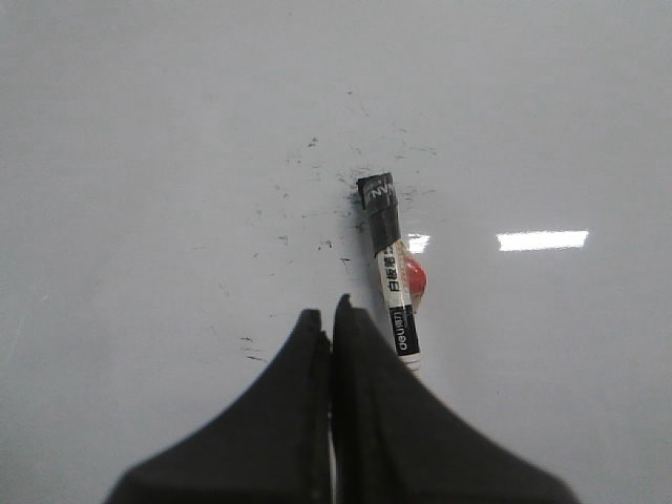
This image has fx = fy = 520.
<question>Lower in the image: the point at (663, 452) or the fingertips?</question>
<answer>The point at (663, 452).</answer>
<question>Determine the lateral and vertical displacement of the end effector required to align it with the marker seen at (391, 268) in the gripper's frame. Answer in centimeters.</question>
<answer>3 cm right and 5 cm down.</answer>
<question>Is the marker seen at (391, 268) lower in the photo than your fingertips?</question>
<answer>No.</answer>
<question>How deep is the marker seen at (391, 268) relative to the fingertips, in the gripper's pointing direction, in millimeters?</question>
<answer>Around 177 mm.</answer>
